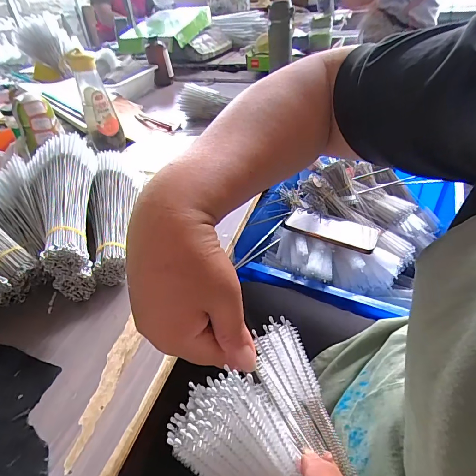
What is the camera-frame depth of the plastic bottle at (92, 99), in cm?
69.1
